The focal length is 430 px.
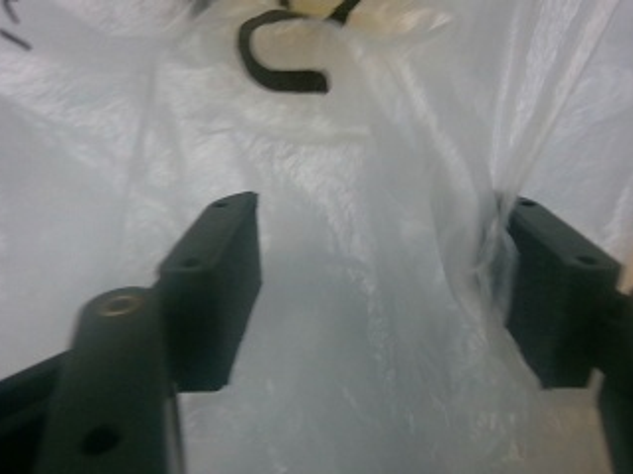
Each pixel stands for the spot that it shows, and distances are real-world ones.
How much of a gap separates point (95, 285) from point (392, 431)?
0.319ft

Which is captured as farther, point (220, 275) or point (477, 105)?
point (477, 105)

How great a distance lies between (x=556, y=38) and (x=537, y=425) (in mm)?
121

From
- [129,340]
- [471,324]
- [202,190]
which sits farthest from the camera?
[202,190]

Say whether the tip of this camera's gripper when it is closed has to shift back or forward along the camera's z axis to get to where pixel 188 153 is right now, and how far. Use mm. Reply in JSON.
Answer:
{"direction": "forward", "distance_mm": 34}

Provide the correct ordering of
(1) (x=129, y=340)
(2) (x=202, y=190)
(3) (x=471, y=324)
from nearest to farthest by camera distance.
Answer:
(1) (x=129, y=340), (3) (x=471, y=324), (2) (x=202, y=190)

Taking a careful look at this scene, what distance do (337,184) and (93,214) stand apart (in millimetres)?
81

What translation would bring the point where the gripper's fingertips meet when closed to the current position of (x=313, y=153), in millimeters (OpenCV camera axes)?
(-17, -34, 23)

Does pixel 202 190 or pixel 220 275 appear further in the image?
pixel 202 190

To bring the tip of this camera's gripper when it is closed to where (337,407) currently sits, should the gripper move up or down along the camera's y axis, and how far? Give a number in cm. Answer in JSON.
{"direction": "down", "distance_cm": 3.3}

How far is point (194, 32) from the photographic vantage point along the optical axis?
167mm

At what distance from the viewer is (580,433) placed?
0.095 m

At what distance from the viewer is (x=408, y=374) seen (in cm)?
10.2

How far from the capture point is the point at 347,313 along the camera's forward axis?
112mm

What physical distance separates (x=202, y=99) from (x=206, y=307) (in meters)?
0.101

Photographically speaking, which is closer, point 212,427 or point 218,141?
point 212,427

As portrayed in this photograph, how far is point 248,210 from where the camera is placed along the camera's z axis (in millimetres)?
99

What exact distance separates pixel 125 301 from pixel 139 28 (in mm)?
136

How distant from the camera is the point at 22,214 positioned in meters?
0.153

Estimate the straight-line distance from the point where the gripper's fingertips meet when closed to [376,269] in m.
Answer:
0.002

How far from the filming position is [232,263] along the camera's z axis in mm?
85

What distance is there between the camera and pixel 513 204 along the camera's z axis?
100mm

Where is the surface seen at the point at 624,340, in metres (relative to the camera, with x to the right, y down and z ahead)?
(0.048, 0.016, 0.064)

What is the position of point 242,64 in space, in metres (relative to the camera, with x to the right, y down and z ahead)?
(-0.027, -0.064, 0.160)

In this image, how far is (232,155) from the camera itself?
14.3 centimetres

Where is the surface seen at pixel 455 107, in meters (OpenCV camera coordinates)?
(0.044, -0.041, 0.132)

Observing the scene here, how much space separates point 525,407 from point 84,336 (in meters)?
0.091
